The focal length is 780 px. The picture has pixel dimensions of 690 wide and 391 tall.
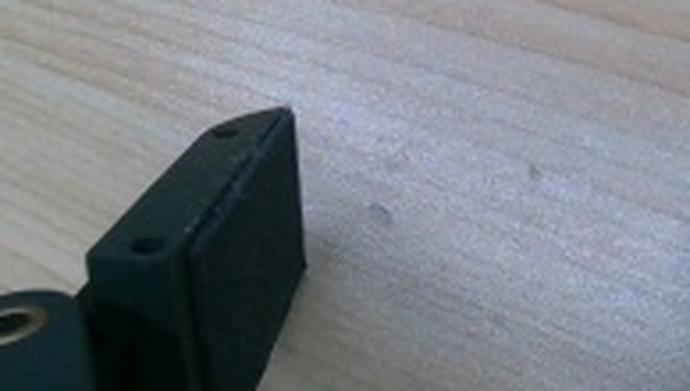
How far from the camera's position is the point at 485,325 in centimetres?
11.3

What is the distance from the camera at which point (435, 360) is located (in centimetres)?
11.2

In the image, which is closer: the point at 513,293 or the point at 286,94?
the point at 513,293

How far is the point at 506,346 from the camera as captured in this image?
11.1cm

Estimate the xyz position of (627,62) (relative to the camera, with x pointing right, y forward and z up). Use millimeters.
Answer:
(49, 127, 23)

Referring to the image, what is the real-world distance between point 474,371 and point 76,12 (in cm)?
9.6

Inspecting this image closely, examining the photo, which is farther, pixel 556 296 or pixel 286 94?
pixel 286 94

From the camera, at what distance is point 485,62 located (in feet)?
0.431

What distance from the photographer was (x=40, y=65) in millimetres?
144

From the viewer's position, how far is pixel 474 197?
0.122 metres

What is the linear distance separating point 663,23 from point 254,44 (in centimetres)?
7.3

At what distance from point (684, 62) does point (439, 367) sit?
0.220 feet

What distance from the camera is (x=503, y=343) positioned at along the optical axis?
4.40 inches

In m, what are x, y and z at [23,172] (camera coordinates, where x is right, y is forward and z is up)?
(-0.051, 0.135, 0.004)

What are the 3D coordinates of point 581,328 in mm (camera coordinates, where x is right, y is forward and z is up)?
(35, 111, -20)

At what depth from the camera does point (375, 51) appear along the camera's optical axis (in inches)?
5.33

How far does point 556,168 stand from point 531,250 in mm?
15

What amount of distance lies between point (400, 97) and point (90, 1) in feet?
0.200

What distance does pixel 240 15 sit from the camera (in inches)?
5.62
